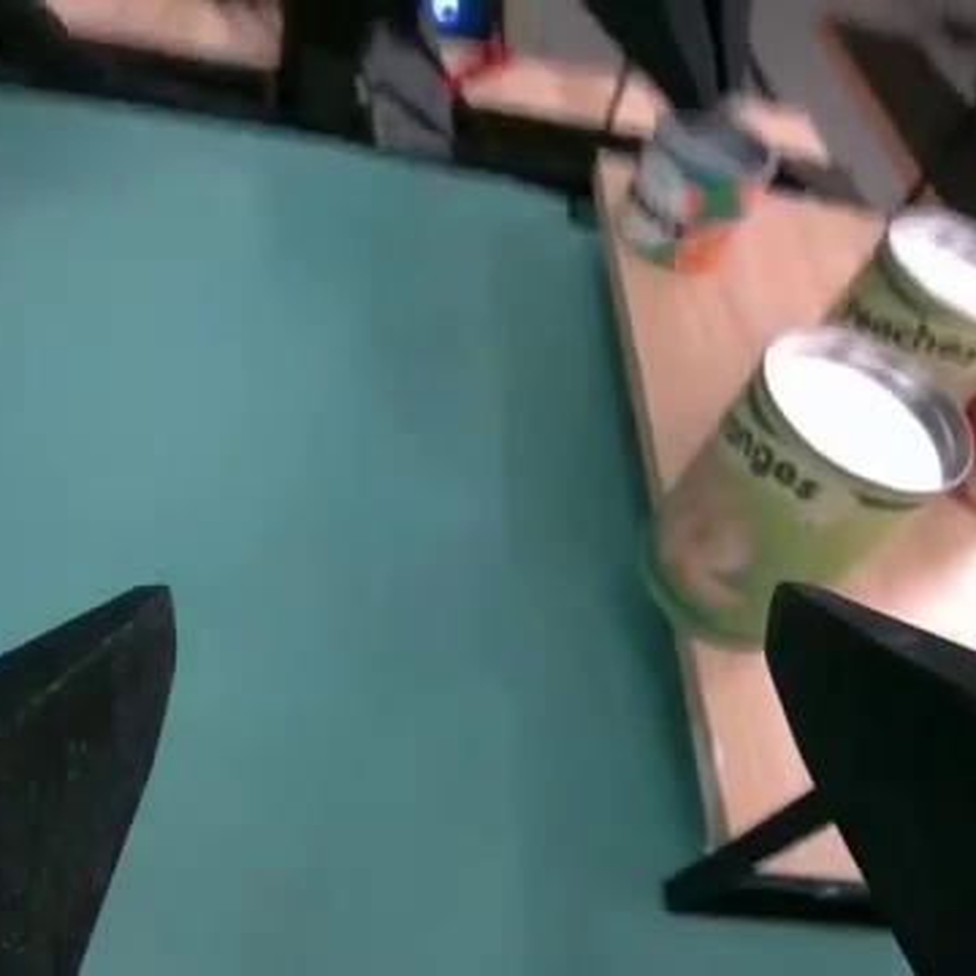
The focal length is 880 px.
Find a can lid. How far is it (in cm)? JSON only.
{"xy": [858, 397], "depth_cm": 27.6}
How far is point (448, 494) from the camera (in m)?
0.39
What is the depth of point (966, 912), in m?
0.07
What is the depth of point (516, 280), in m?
0.49
